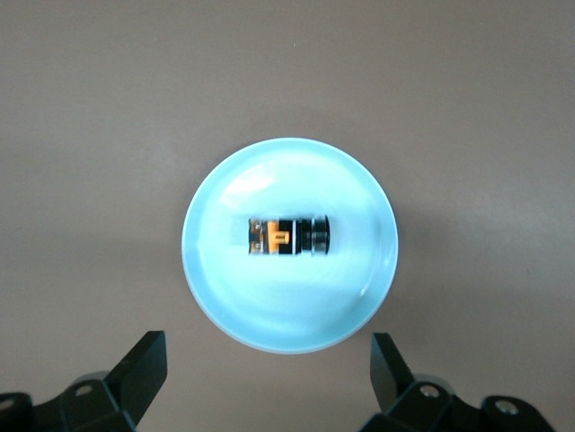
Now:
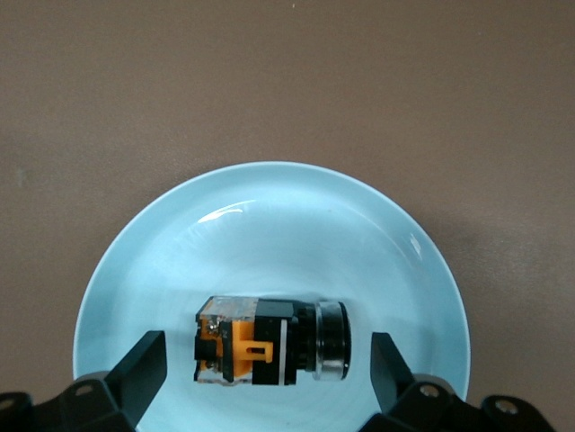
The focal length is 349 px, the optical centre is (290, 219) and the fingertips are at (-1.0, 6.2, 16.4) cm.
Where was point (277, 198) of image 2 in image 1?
[288, 159]
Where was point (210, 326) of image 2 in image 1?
[256, 225]
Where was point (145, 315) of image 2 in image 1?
[218, 228]
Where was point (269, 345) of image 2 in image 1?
[286, 233]
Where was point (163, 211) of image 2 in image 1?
[225, 168]
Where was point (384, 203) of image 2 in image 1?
[349, 160]
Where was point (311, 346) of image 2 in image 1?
[309, 236]
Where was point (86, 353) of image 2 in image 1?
[189, 247]
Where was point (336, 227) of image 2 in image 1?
[323, 174]
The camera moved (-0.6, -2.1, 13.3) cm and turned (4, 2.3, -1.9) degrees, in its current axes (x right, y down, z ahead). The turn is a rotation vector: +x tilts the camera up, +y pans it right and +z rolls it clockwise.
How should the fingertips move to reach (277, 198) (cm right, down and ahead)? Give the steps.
Match in image 1: (288, 159)
Lens distortion: small, but the point shifts too little to triangulate reliably
Depth by eye ≈ 17.2 cm
Right of the camera = (x − centre x) × depth ÷ focal length = (277 − 290) × 17.2 ÷ 349 = -0.6 cm
Down from the camera = (y − centre y) × depth ÷ focal length = (198 − 219) × 17.2 ÷ 349 = -1.0 cm
Offset = (right, down, depth) − fingertips = (-0.6, -1.0, 17.2) − (-1.0, 6.2, 16.4) = (0.4, -7.2, 0.8) cm
Between the fingers? no
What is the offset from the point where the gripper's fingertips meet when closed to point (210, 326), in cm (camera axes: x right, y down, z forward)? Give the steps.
Match in image 1: (256, 225)
Lens distortion: small
Without the rotation = (256, 225) rotated by (-4, -2.3, 1.9) degrees = (241, 248)
Disparity in y = 248 − 326 = -78 px
Pixels from centre = 248 − 219 = 29 px
Depth = (focal length × move down − pixels from centre × move ahead) ÷ disparity = (349 × (-2.1) − 29 × 13.3) ÷ (-78) = (-732.9 − 385.7) ÷ (-78) = -1118.6 ÷ (-78) = 14.3 cm
Right of the camera = (x − centre x) × depth ÷ focal length = (210 − 290) × 14.3 ÷ 349 = -3.3 cm
Down from the camera = (y − centre y) × depth ÷ focal length = (326 − 219) × 14.3 ÷ 349 = 4.4 cm
Offset = (right, down, depth) − fingertips = (-3.3, 4.4, 14.3) − (-1.0, 6.2, 16.4) = (-2.3, -1.8, -2.1) cm
Between the fingers? no
